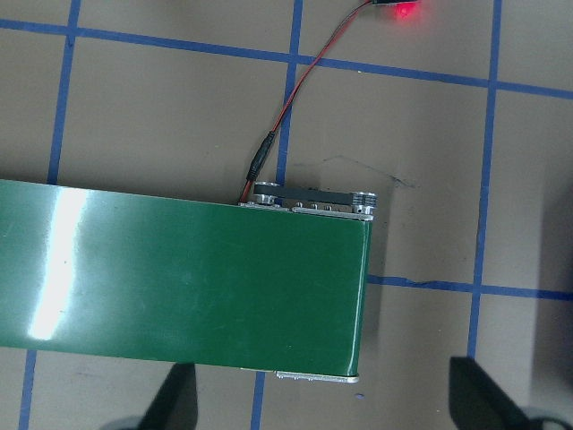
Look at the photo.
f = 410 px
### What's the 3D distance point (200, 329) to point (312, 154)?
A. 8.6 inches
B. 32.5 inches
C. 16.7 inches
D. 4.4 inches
A. 8.6 inches

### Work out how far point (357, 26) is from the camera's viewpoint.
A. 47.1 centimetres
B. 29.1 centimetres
A. 47.1 centimetres

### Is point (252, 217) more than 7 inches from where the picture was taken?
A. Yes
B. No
A. Yes

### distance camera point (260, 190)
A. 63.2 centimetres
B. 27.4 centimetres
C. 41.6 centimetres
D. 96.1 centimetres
C. 41.6 centimetres

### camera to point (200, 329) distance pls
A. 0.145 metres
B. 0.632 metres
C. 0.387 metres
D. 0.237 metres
C. 0.387 metres

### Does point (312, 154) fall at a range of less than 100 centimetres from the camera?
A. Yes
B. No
A. Yes

